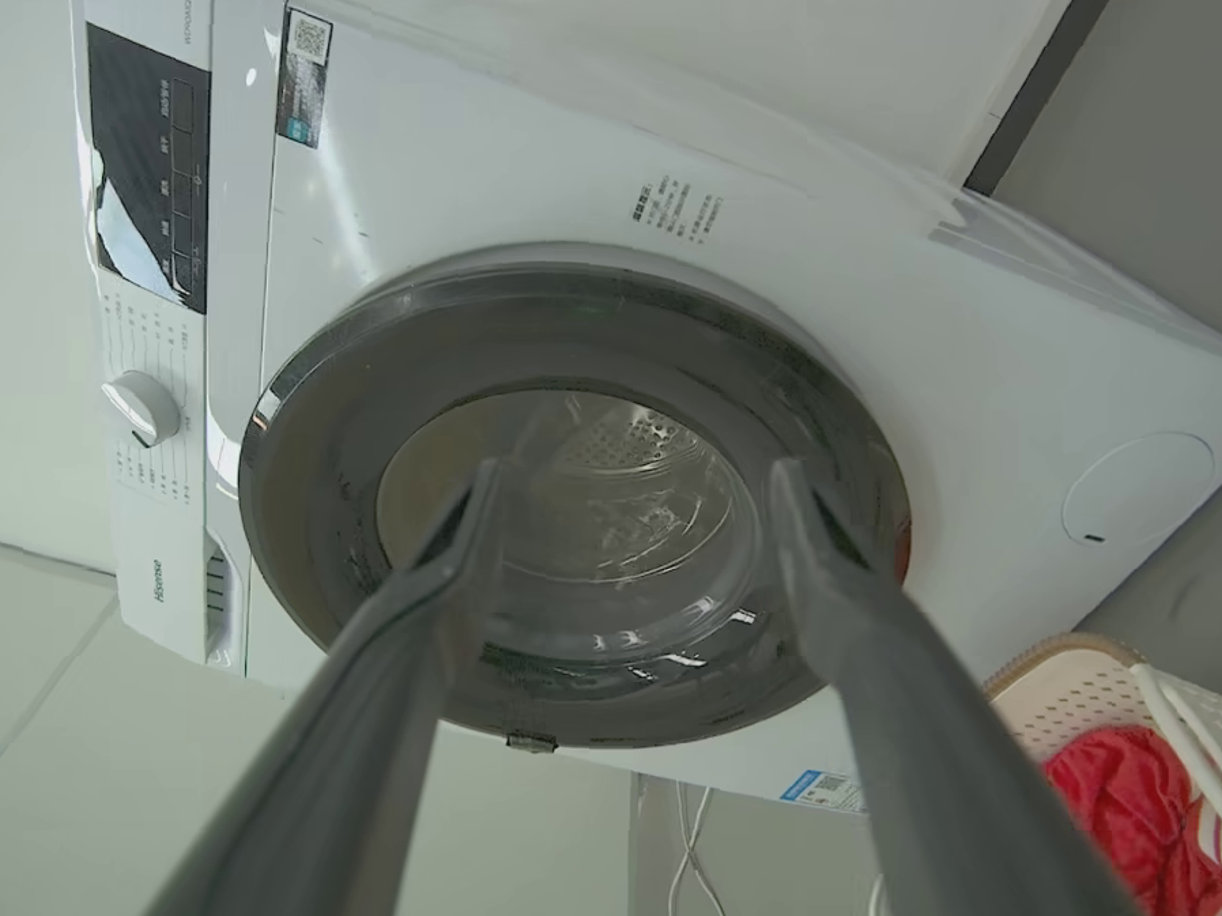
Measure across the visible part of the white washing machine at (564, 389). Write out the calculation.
Physical size ~ 81.8 cm
Edges: (96, 271), (1159, 541)
Size in pixels = sqrt((1159 - 96)**2 + (541 - 271)**2) = 1097 px
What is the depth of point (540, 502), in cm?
59.6
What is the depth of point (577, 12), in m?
0.851
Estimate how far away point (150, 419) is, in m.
0.482
